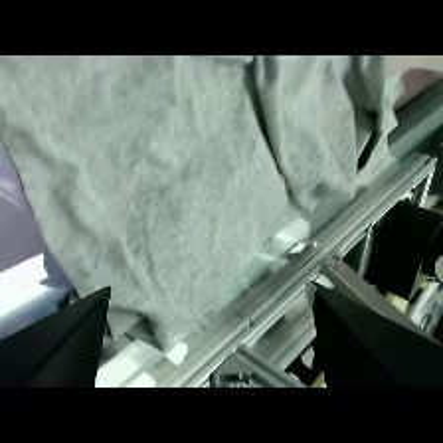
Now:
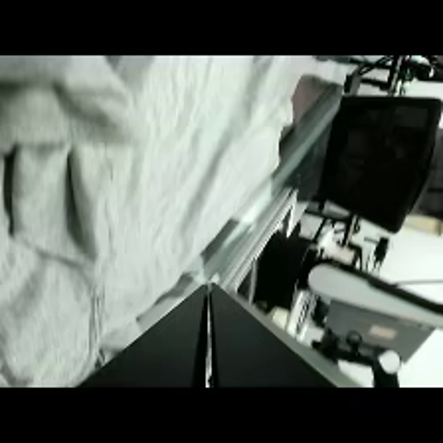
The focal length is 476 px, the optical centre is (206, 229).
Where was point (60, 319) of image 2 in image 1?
[84, 199]
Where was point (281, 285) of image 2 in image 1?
[402, 263]
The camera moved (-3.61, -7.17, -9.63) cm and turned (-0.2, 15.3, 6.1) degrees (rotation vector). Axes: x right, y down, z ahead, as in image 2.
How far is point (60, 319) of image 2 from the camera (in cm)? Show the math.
Same point in image 1: (84, 199)
Lens distortion: small
With the camera's turn undone = (84, 199) rotated by (0.2, -15.3, -6.1) degrees = (-68, 216)
Parallax in x = -68 - 60 = -128 px
Pixels from centre = -68 - 206 = -274 px
Depth = (focal length * move right - pixels from centre * move ahead) / parallax = (476 * (-3.61) - (-274) * (-9.63)) / (-128) = (-1718.36 - 2638.62) / (-128) = -4356.98 / (-128) = 34.0 cm
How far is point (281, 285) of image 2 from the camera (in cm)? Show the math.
Same point in image 1: (402, 263)
Lens distortion: small
With the camera's turn undone = (402, 263) rotated by (0.2, -15.3, -6.1) degrees = (267, 246)
Parallax in y = 246 - 285 = -39 px
Pixels from centre = 246 - 229 = 17 px
Depth = (focal length * move down - pixels from centre * move ahead) / parallax = (476 * (-7.17) - 17 * (-9.63)) / (-39) = (-3412.92 - (-163.71)) / (-39) = -3249.21 / (-39) = 83.3 cm
